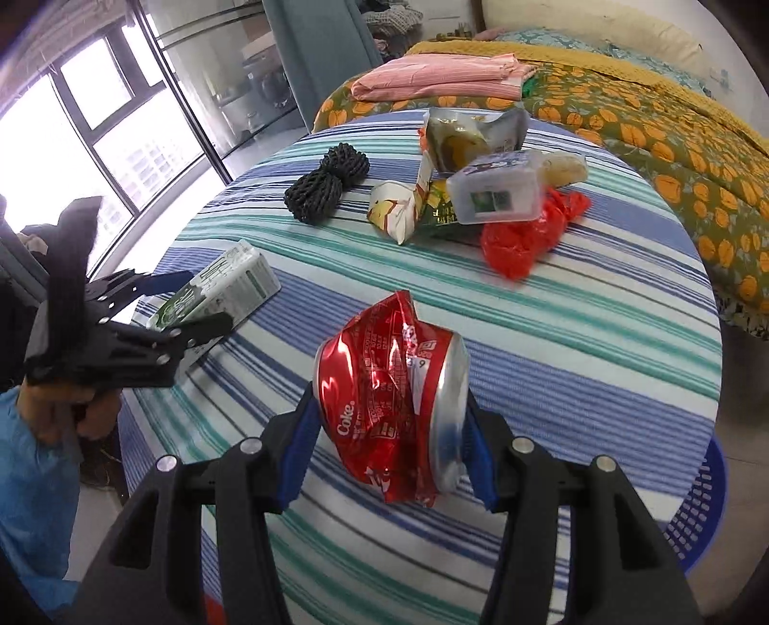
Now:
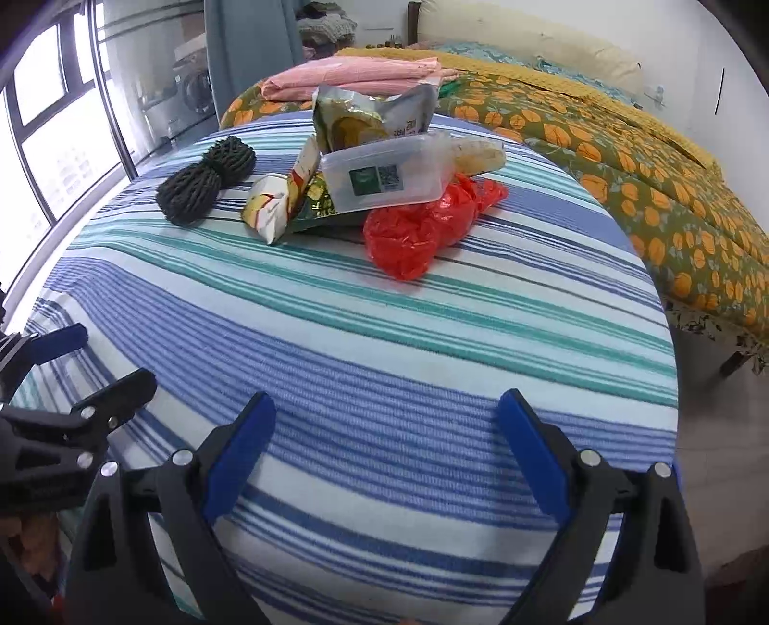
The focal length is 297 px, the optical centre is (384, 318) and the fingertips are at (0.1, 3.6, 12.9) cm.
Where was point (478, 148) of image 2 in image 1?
[565, 163]
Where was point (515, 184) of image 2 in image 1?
[596, 191]
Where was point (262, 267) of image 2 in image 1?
[396, 263]
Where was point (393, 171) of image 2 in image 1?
[505, 196]
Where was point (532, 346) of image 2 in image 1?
[606, 336]
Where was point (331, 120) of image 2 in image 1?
[441, 138]
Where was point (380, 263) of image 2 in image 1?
[493, 265]
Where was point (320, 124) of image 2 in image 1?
[431, 140]
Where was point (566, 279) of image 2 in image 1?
[636, 282]
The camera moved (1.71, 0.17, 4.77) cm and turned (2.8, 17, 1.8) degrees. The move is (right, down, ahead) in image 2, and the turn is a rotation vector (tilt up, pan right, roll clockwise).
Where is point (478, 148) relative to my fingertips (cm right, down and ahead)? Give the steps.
Match in image 1: (565, 163)
Lens distortion: too large to triangulate
Depth ≈ 19.3 cm
Right of the camera ≈ 7.3 cm
Down from the camera ≈ -13.1 cm
From the fingertips = (right, down, depth) − fingertips = (7.3, -13.1, 19.3) − (0.1, 3.6, 12.9) = (7.2, -16.7, 6.4) cm
Is that point where the fingertips would close? no
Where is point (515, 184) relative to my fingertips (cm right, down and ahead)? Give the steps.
Match in image 1: (596, 191)
Lens distortion: too large to triangulate
Depth ≈ 23.2 cm
Right of the camera ≈ 12.0 cm
Down from the camera ≈ -12.3 cm
From the fingertips = (right, down, depth) − fingertips = (12.0, -12.3, 23.2) − (0.1, 3.6, 12.9) = (11.9, -15.9, 10.3) cm
Is that point where the fingertips would close? no
